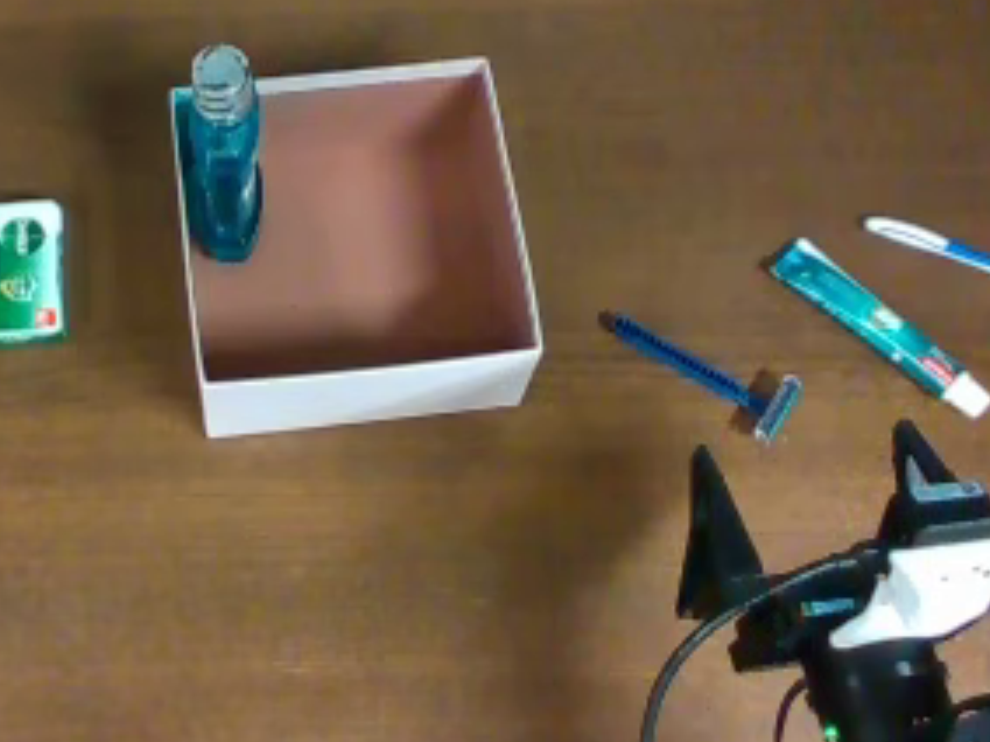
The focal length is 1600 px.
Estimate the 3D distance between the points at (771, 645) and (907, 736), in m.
0.07
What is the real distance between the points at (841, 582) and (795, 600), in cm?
2.3
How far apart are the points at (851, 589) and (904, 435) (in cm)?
10.3
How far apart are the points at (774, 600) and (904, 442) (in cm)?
12.4
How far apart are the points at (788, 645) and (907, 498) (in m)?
0.11
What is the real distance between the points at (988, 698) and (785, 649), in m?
0.11
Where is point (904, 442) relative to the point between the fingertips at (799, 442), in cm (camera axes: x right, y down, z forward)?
4.9, 0.0, -0.5
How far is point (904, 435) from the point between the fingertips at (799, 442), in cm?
4.9
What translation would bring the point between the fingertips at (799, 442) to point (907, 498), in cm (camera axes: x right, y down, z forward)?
5.2, 2.7, 0.0
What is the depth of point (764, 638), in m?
0.71
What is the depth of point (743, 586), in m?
0.70
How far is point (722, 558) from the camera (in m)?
0.70
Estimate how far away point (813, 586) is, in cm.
69.9
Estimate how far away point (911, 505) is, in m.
0.77
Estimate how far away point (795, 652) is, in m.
0.73
